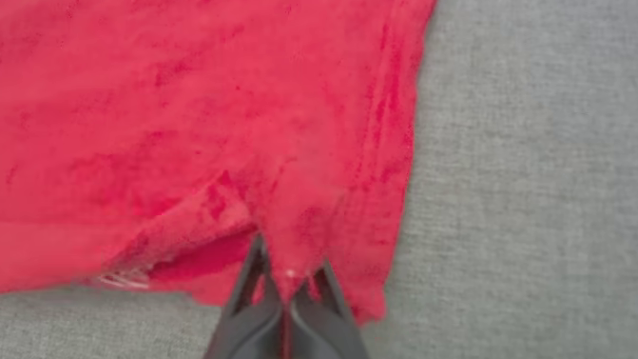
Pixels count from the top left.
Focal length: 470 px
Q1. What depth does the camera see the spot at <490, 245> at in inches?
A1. 5.8 inches

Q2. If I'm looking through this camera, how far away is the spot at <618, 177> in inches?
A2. 6.1 inches

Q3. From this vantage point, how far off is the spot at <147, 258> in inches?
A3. 5.6 inches

